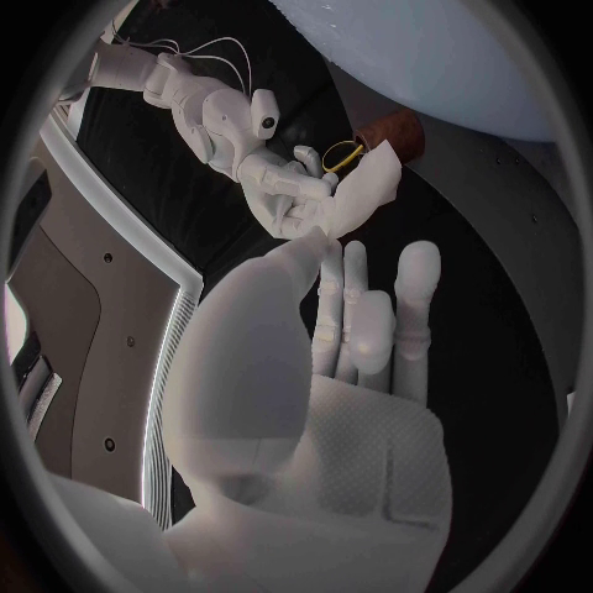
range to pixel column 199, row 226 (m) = 1.25
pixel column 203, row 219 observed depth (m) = 1.21
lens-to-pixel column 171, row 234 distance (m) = 1.23
